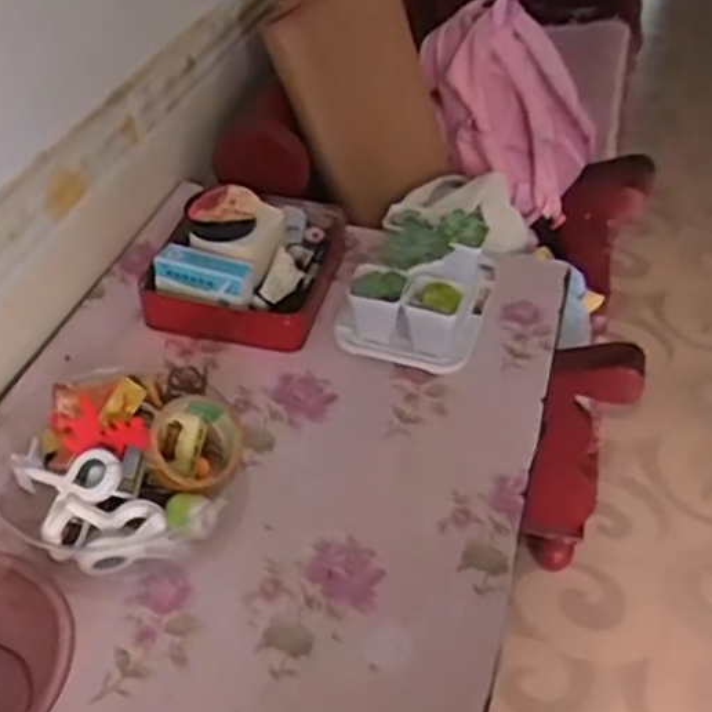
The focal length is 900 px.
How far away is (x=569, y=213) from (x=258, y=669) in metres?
1.230

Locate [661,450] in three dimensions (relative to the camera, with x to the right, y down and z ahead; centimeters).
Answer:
(68.2, 21.1, 198.7)

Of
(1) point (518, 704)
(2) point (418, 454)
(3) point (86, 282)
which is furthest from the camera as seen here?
(1) point (518, 704)

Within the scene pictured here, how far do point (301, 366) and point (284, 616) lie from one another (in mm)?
333

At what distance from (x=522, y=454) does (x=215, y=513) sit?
1.139ft

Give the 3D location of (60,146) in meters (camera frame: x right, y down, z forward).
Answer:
(-0.339, -0.240, 1.043)

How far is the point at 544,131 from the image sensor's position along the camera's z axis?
1764 mm

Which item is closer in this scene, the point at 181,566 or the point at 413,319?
the point at 181,566

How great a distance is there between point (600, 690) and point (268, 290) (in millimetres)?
936

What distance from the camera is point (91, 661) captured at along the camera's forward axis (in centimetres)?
78.9

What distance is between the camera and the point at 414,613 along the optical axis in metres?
0.840

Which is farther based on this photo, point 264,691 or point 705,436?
point 705,436

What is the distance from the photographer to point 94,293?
1.137 meters

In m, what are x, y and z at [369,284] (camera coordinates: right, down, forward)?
(0.016, -0.084, 1.069)

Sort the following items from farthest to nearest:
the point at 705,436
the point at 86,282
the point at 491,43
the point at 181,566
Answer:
1. the point at 705,436
2. the point at 491,43
3. the point at 86,282
4. the point at 181,566

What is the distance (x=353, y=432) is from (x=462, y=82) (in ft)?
2.853

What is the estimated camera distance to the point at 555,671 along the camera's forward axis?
60.77 inches

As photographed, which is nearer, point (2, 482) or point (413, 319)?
point (2, 482)

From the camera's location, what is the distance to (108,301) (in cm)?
114.1

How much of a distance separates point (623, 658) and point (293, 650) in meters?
0.973

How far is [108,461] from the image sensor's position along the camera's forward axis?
2.786ft

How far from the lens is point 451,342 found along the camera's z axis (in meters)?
1.092

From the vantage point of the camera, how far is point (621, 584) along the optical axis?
171.4 centimetres
